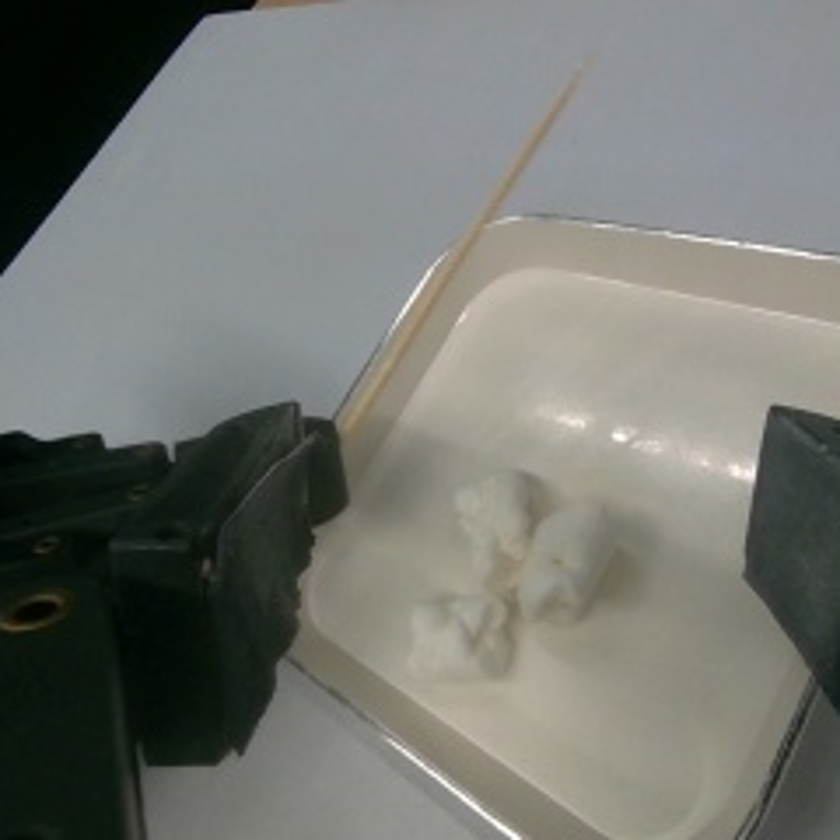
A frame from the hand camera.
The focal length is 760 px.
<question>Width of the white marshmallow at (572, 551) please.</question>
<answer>1.8 centimetres</answer>
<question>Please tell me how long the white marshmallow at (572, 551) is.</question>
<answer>3.0 centimetres</answer>
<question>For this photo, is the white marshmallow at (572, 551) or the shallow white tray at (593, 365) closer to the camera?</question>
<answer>the white marshmallow</answer>
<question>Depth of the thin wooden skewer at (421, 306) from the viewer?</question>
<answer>24.9 centimetres</answer>
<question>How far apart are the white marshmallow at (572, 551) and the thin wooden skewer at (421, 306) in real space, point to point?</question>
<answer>10.7 centimetres</answer>
